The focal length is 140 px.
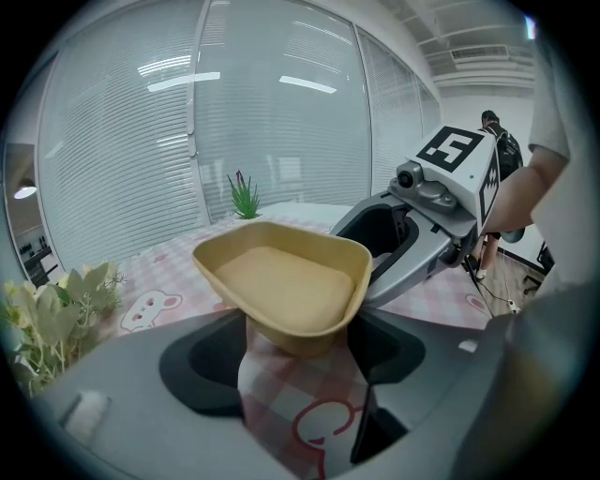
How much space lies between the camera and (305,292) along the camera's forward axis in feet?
0.434

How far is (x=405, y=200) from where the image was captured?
131 millimetres

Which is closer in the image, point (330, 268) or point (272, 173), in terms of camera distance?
point (330, 268)

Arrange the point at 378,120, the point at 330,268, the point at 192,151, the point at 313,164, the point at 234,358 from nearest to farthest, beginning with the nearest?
the point at 234,358, the point at 330,268, the point at 192,151, the point at 313,164, the point at 378,120

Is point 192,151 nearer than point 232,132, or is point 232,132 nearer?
point 192,151

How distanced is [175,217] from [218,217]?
7.88 inches

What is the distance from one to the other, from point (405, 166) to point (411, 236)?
7.6 centimetres

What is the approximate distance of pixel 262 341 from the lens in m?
0.099

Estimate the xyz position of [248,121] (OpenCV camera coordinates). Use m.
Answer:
(-0.225, -0.531, 0.511)

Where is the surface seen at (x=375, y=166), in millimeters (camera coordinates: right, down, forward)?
(578, -549, 926)

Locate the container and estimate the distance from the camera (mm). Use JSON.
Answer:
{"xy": [282, 282], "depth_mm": 123}

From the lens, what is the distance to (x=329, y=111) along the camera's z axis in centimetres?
64.3

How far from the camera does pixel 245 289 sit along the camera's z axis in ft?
0.381

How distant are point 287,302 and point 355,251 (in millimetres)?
78

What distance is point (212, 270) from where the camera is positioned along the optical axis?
0.124 meters

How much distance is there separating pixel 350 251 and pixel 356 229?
1.67 inches

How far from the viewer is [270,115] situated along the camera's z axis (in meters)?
0.539

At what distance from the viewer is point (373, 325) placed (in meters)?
0.061
